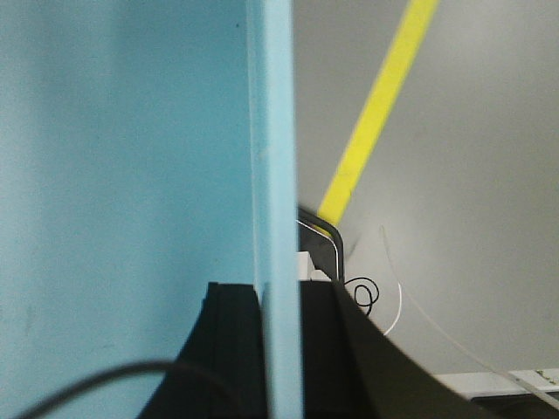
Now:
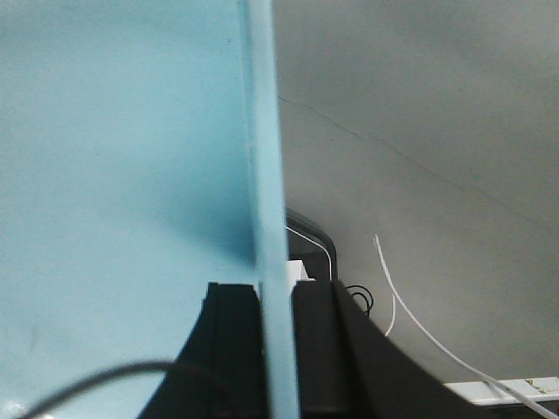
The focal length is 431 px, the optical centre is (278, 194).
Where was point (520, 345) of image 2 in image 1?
[528, 336]
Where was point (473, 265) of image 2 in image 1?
[480, 257]
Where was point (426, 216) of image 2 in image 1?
[432, 208]
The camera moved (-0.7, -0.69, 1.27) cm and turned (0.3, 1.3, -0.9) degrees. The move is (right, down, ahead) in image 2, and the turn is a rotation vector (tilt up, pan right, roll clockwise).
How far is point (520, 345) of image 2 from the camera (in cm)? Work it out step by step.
Match in image 1: (528, 336)
Lens distortion: small
With the camera's turn undone = (528, 336) rotated by (-0.3, -1.3, 0.9) degrees = (513, 340)
Parallax in x = 513 − 520 = -7 px, too small to triangulate
Depth ≈ 109.0 cm
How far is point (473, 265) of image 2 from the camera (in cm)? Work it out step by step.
Match in image 1: (480, 257)
Lens distortion: small
With the camera's turn undone = (480, 257) rotated by (-0.3, -1.3, 0.9) degrees = (467, 262)
Parallax in x = 467 − 473 = -6 px, too small to triangulate
Depth ≈ 101.2 cm
